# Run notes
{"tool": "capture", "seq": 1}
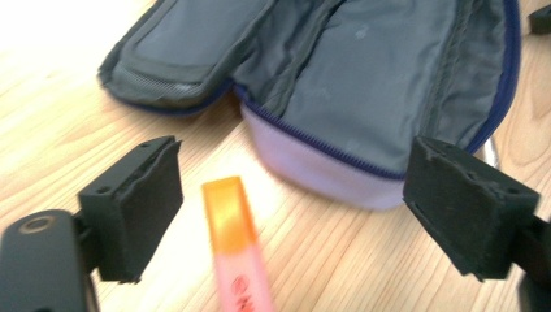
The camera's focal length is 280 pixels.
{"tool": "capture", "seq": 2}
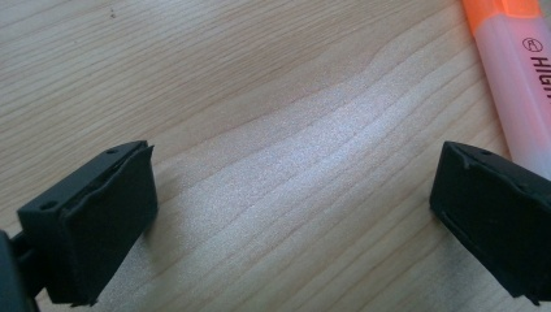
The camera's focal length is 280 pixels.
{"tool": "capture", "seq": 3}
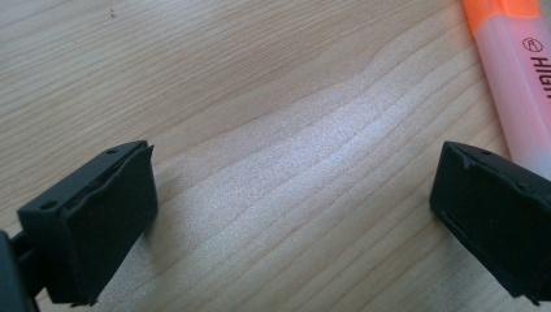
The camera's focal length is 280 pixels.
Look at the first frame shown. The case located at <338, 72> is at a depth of 19.6 cm.
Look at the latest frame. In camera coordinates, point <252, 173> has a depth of 10.1 cm.
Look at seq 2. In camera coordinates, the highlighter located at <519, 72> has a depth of 10.4 cm.
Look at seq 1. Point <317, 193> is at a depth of 16.9 cm.
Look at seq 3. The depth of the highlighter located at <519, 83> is 10.3 cm.
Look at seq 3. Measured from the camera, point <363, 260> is 9.1 cm away.
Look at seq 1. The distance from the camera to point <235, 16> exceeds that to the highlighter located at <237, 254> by 3.7 cm.
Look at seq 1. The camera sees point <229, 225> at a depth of 14.8 cm.
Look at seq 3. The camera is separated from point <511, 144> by 10.2 cm.
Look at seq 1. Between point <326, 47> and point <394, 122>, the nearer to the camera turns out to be point <394, 122>.
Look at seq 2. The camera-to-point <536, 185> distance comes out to 6.0 cm.
